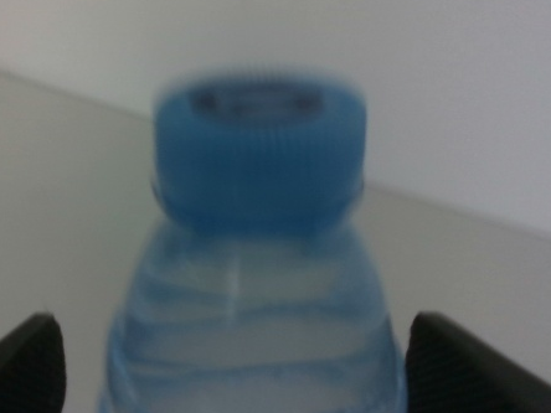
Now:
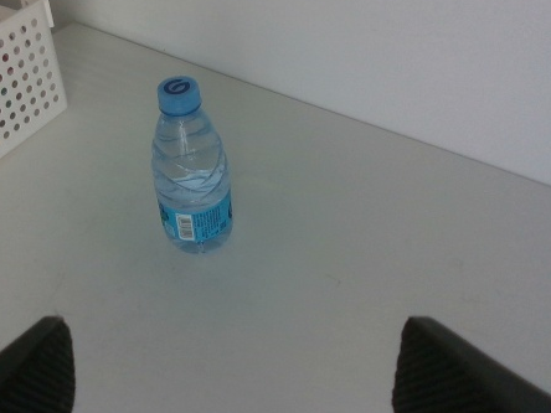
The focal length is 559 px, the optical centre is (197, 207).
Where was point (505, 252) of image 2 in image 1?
hidden
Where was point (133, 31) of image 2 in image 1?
out of view
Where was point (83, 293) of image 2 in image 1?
out of view
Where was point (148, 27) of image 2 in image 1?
out of view
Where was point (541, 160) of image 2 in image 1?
[484, 197]
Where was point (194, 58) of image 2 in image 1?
[34, 79]
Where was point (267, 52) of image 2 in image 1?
[111, 57]
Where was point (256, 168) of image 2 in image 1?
[61, 198]
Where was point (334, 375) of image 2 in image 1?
out of view
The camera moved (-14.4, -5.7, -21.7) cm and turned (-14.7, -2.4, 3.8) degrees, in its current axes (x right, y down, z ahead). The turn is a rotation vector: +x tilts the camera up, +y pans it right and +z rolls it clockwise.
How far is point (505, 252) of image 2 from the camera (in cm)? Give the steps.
In image 1: hidden, so can't triangulate
Estimated depth ≈ 48.3 cm
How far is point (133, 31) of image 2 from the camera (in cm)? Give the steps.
In image 1: out of view, so can't triangulate
Estimated depth ≈ 75.3 cm
